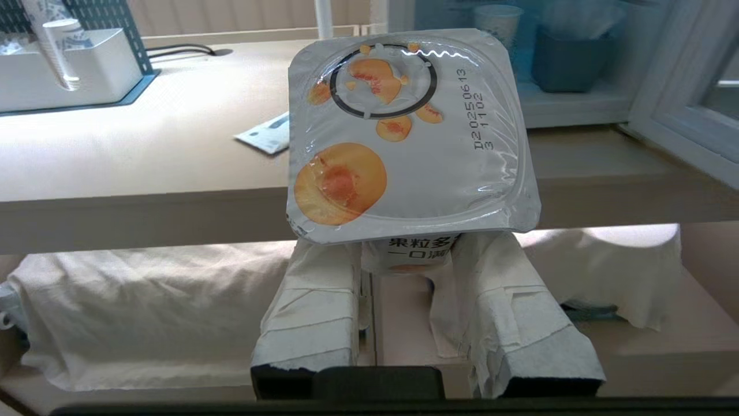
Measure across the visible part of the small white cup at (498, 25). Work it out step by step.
Real span ≈ 6.5 cm
Edges: (474, 19), (516, 30)
Apparent span = √((516 - 474)² + (30 - 19)²) = 43 px
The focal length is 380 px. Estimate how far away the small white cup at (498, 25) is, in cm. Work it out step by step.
Depth = focal length · real span / apparent span = 380 · 6.5 / 43 = 57.4 cm
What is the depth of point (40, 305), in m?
0.793
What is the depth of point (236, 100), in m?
0.708
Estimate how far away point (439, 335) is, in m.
0.847
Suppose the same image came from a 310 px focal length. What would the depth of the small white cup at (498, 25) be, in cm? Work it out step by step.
Depth = focal length · real span / apparent span = 310 · 6.5 / 43 = 46.9 cm
